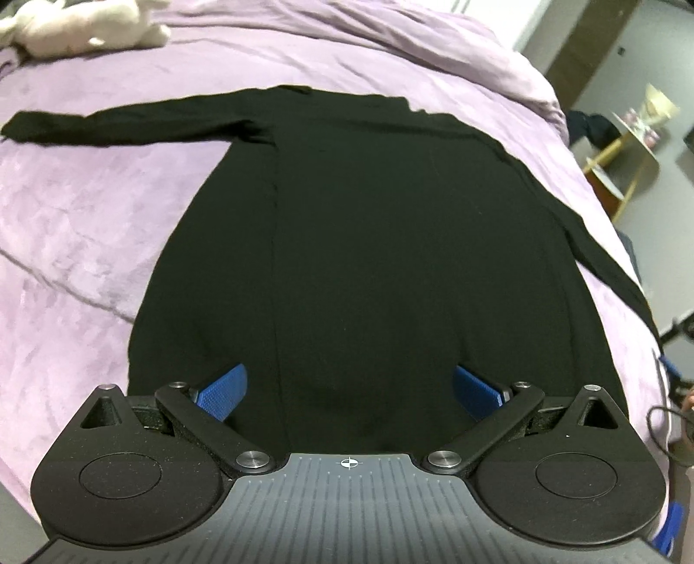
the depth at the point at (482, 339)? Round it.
Roughly 24 centimetres from the viewpoint.

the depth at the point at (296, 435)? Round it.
Roughly 18 centimetres from the viewpoint.

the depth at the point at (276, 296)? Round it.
Roughly 22 centimetres from the viewpoint.

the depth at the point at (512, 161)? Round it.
Roughly 46 centimetres from the viewpoint.

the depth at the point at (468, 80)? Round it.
Roughly 76 centimetres from the viewpoint.

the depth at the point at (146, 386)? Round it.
Roughly 15 centimetres from the viewpoint.

